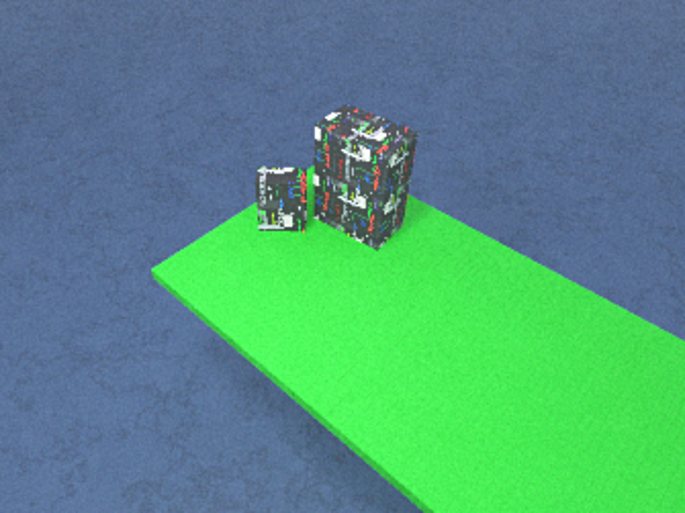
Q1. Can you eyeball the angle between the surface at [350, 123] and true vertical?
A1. around 90°

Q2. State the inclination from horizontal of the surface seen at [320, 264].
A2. around 0°

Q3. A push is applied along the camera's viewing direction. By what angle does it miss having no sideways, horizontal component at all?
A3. around 44°

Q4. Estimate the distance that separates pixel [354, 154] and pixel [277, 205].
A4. around 20.7cm

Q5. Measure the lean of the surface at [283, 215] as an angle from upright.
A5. around 0°

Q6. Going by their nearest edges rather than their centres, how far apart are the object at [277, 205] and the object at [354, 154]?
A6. around 1.6cm

